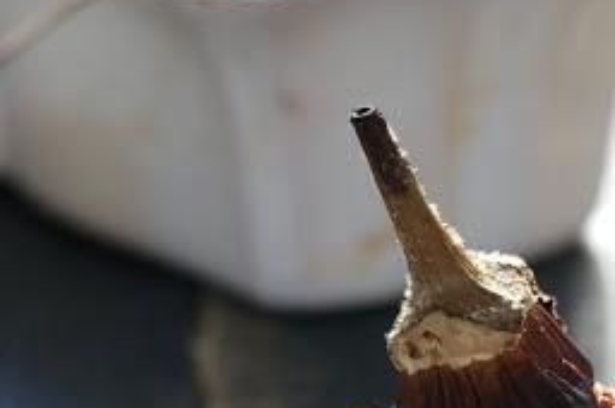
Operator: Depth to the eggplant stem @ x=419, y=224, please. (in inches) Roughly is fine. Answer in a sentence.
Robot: The distance between the lens and the eggplant stem @ x=419, y=224 is 30 inches.
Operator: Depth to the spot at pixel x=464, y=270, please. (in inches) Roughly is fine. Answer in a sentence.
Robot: The distance between the lens and the spot at pixel x=464, y=270 is 30 inches.
